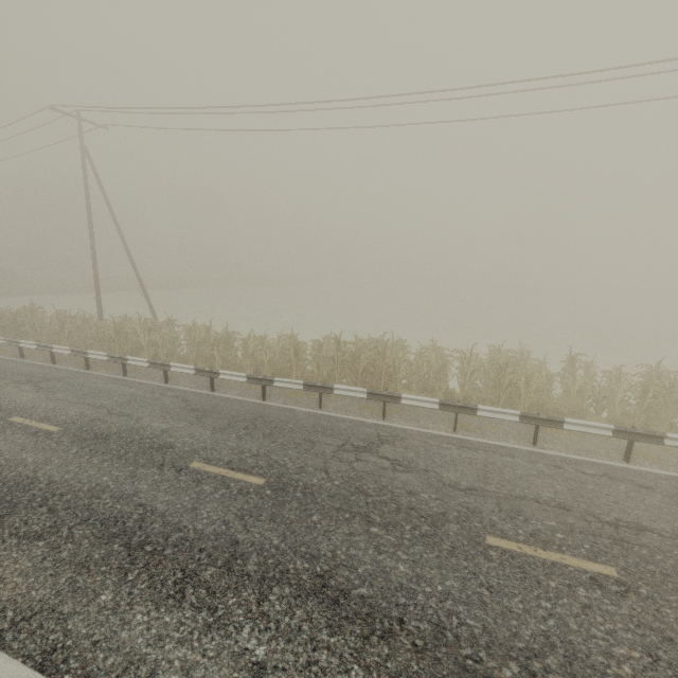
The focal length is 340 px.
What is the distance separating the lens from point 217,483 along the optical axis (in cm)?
667

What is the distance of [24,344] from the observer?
14.2 m

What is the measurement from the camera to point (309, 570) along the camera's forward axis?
16.0 ft

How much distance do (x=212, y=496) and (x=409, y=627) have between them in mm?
3923

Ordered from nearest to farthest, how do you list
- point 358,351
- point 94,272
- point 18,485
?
1. point 18,485
2. point 358,351
3. point 94,272

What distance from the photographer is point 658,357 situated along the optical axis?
67.3 feet

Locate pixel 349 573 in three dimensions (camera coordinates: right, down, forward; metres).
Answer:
(0.14, 3.36, 4.85)

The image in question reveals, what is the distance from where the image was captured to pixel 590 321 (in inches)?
1318

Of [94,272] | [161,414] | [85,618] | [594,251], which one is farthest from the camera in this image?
[594,251]

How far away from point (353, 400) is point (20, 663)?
8815mm

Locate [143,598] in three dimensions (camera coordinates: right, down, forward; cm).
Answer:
(-258, 342, 448)

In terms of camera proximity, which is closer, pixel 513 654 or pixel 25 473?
pixel 513 654

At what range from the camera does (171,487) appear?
21.4 feet

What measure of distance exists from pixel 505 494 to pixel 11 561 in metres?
8.22

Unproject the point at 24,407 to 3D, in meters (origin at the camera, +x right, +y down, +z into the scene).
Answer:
(-8.98, 1.95, 9.69)

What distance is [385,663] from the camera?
3811 millimetres

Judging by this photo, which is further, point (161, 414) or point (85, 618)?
point (161, 414)

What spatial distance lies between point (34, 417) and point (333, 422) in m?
8.01

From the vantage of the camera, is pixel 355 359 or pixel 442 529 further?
pixel 355 359

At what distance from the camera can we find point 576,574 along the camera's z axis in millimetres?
4914
